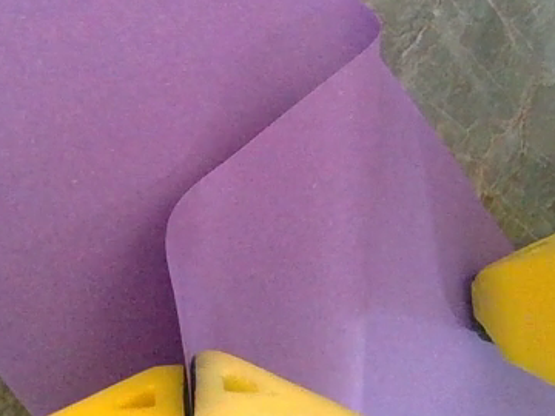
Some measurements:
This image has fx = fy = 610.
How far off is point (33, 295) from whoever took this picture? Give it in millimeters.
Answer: 92
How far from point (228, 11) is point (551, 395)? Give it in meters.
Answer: 0.107
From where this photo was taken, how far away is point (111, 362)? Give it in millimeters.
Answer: 97
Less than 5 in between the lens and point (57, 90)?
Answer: yes
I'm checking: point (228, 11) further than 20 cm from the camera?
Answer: no
